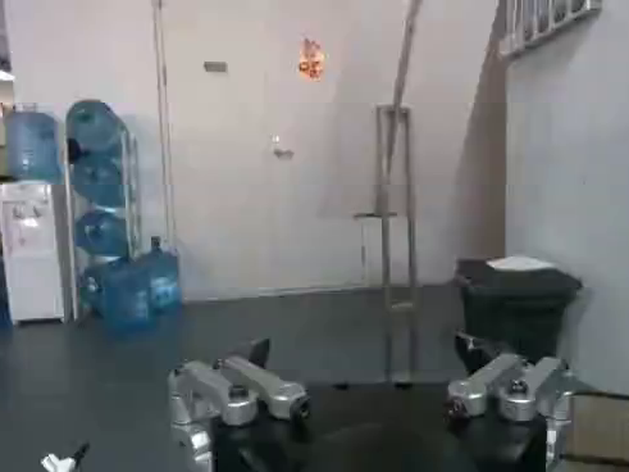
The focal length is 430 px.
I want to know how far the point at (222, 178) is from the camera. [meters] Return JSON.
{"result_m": 3.31}
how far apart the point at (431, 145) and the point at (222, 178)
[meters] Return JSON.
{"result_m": 2.09}
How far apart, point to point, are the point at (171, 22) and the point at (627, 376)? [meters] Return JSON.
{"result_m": 3.48}
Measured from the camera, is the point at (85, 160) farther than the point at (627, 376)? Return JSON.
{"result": true}
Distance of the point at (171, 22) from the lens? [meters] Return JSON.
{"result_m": 3.20}
